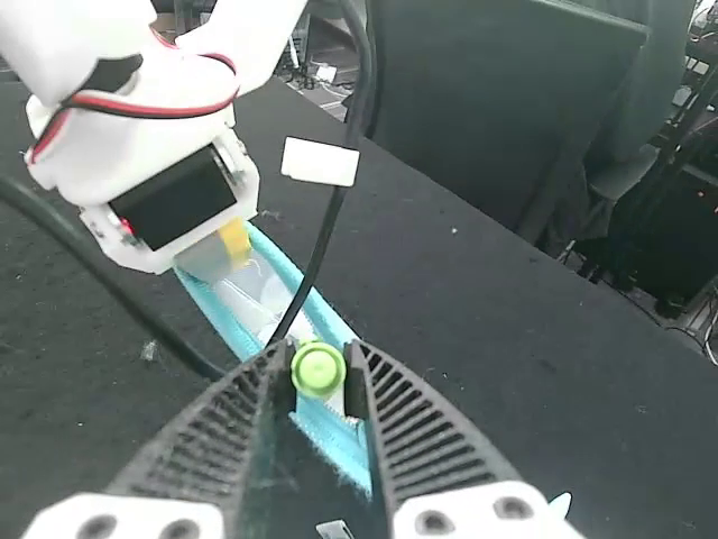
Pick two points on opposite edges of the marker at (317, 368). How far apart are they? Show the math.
Actual span ≈ 1.3 cm
Endpoints: (312, 396), (323, 342)
Span in pixels = √((323 - 312)² + (396 - 342)²) = 55 px
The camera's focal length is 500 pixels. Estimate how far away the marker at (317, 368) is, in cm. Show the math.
Distance = focal length · actual span / span in pixels = 500 · 1.3 / 55 = 11.8 cm
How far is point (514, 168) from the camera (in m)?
0.788
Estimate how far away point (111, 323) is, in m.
0.348
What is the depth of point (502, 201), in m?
0.830
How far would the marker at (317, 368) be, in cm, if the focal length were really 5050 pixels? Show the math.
Distance = focal length · actual span / span in pixels = 5050 · 1.3 / 55 = 119.4 cm
